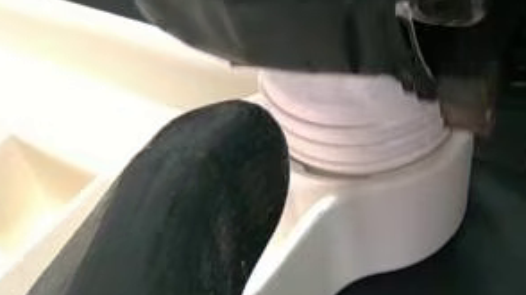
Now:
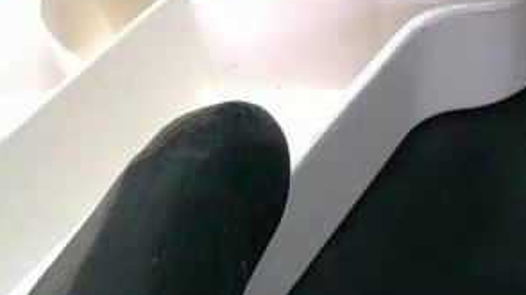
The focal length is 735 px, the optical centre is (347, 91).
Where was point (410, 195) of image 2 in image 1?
out of view
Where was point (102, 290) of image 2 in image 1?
on the gripper
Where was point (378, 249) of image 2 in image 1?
out of view
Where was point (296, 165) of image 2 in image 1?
out of view
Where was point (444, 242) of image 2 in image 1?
out of view
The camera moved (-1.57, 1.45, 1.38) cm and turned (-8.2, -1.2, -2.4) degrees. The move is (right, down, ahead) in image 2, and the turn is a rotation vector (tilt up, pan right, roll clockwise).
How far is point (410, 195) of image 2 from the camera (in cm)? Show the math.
In image 1: out of view, so can't triangulate
Estimated depth ~ 16.1 cm
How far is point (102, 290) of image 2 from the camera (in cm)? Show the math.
In image 1: it moves with the camera, so can't triangulate
Estimated depth ~ 6.1 cm
